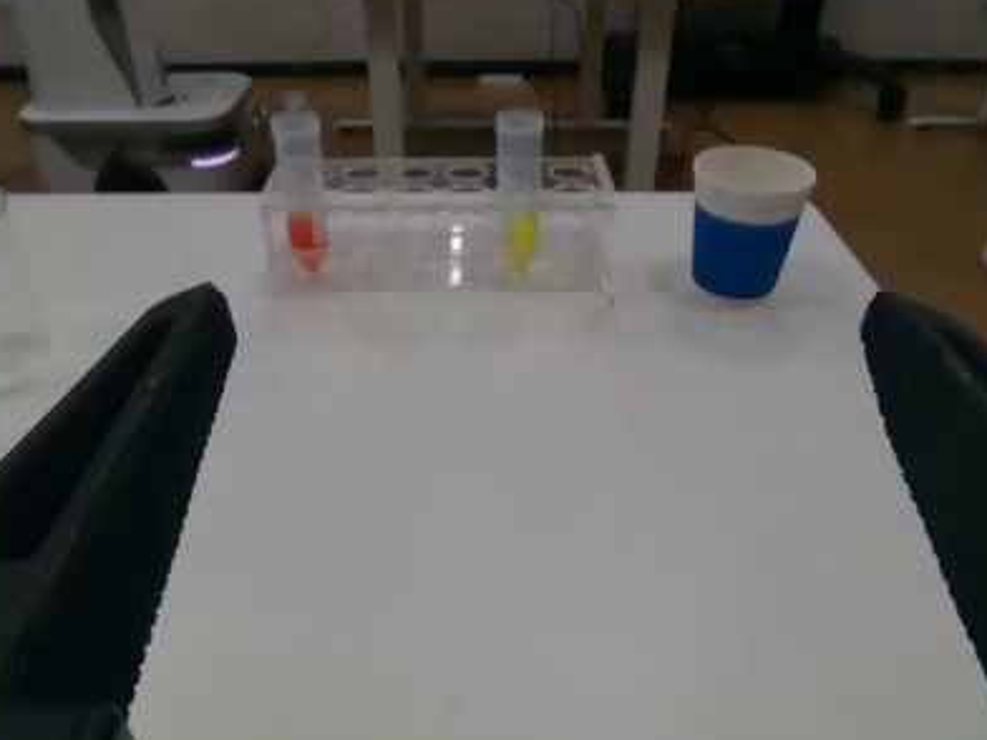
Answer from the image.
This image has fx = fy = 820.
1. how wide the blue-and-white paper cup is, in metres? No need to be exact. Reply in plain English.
About 0.06 m across.
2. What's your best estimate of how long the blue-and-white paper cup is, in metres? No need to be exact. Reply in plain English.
Somewhere around 0.10 m.
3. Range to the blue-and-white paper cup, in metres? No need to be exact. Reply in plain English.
The camera is 0.56 m from the blue-and-white paper cup.
